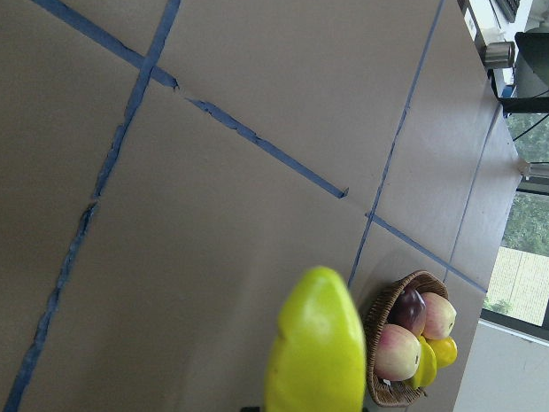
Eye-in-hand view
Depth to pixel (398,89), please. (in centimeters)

59.4 cm

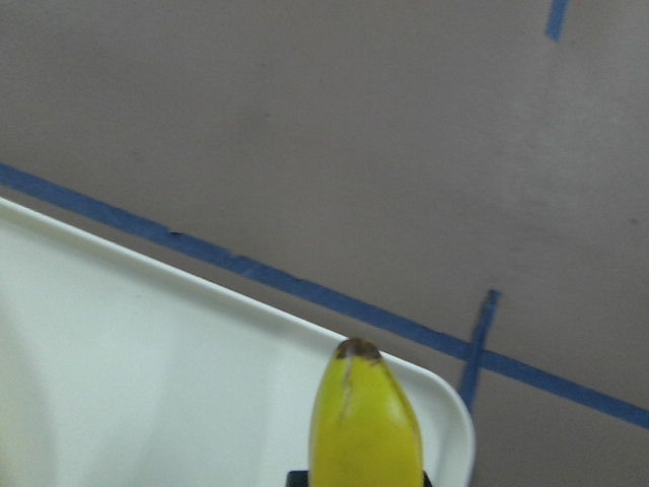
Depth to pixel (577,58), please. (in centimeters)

29.4 cm

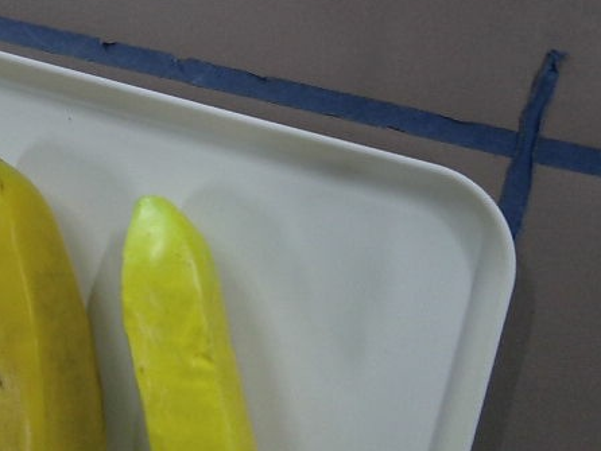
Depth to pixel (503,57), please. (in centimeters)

23.0 cm

